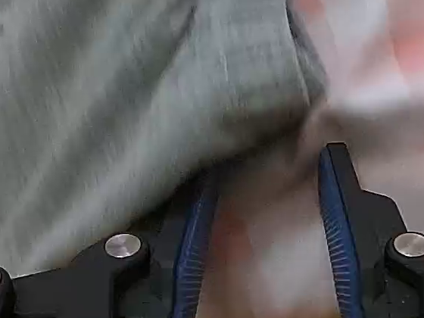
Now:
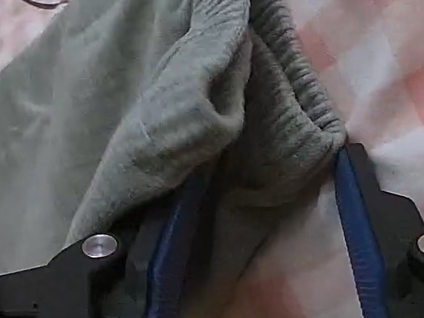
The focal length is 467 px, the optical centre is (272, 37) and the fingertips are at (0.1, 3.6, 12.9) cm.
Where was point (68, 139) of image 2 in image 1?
[25, 47]
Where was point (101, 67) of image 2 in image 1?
out of view
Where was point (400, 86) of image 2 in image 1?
[385, 38]
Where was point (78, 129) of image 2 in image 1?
[38, 37]
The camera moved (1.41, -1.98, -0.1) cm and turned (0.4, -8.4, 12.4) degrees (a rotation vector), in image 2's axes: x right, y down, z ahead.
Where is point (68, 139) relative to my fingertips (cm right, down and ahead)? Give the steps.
Match in image 1: (25, 47)
Lens distortion: too large to triangulate
Depth by eye ≈ 15.0 cm
Right of the camera ≈ -7.2 cm
Down from the camera ≈ 3.6 cm
Offset = (right, down, depth) − fingertips = (-7.2, 3.6, 15.0) − (0.1, 3.6, 12.9) = (-7.3, 0.0, 2.1) cm
Between the fingers? no
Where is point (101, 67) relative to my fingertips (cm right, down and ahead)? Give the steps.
Match in image 1: out of view, so can't triangulate
Depth by eye ≈ 14.9 cm
Right of the camera ≈ -5.7 cm
Down from the camera ≈ 1.0 cm
Offset = (right, down, depth) − fingertips = (-5.7, 1.0, 14.9) − (0.1, 3.6, 12.9) = (-5.8, -2.6, 2.0) cm
Between the fingers? no
